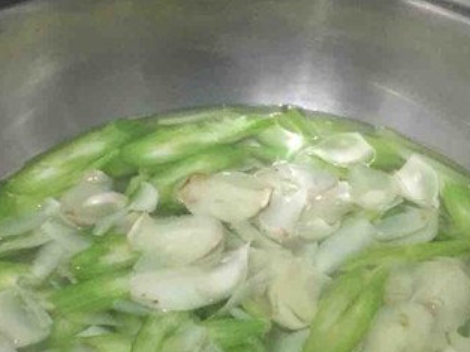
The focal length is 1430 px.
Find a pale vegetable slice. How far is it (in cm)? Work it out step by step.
Position in the image: (190, 283)
Edges: (132, 297), (246, 270)
Span in the image = √((246 − 132)² + (297 − 270)²) = 117 px
Actual span ≈ 4.1 cm
Depth = focal length × actual span ÷ span in the image = 1430 × 4.1 ÷ 117 = 50.1 cm
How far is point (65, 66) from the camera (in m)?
0.55
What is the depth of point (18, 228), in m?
0.53
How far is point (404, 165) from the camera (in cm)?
55.3
